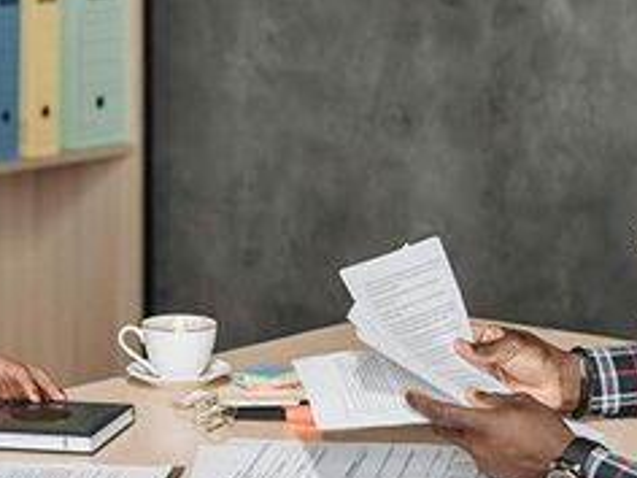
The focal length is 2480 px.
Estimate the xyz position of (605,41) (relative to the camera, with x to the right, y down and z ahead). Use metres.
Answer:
(0.47, -0.32, 4.05)

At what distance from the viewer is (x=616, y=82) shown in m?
4.05

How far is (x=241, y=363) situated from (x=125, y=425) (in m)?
0.34

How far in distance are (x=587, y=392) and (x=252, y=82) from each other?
6.92ft

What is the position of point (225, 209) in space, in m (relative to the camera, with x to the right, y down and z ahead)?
(-0.18, -0.06, 4.71)

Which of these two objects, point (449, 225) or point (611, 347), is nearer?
point (611, 347)

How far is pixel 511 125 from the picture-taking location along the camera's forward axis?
4210 mm

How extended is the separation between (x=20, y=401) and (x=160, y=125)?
2.28 metres

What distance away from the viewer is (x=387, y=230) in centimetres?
444

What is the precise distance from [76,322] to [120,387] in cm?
213

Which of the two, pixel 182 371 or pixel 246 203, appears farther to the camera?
pixel 246 203

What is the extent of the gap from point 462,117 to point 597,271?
37cm

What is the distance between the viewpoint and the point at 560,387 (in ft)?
8.48

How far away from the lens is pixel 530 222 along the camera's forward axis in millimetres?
4213

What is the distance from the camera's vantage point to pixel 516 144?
4211mm

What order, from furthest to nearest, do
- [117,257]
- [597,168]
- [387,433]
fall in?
[117,257]
[597,168]
[387,433]

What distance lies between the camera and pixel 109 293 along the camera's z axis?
15.9ft

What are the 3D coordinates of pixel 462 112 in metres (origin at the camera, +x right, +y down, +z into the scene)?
(0.25, -0.22, 4.28)

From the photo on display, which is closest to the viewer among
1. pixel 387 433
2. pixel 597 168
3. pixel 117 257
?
pixel 387 433

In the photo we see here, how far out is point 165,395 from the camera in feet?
8.75

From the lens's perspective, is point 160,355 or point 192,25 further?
point 192,25

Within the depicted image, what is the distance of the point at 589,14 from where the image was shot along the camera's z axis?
4.06m

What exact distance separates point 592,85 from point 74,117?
3.41ft
